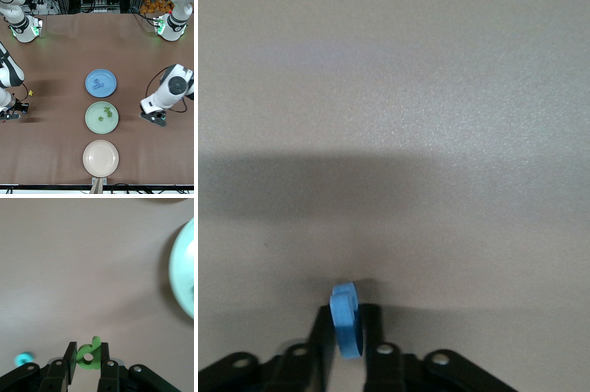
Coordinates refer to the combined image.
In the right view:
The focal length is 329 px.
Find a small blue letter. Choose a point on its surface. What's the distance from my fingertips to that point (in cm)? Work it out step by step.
Where the fingertips would meet: pixel (350, 324), depth ≈ 16.4 cm
Small blue letter: pixel (345, 319), depth ≈ 13.5 cm
Forward = object depth - fingertip depth = 13.5 - 16.4 = -2.9 cm
Right of the fingertips ≈ 0.0 cm
Down from the fingertips ≈ -1.2 cm
Distance = √(forward² + right² + down²) = √((-2.9)² + 0.0² + (-1.2)²) = 3.1 cm
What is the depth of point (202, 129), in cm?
14.7
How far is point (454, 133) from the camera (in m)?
0.142
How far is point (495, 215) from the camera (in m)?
0.147
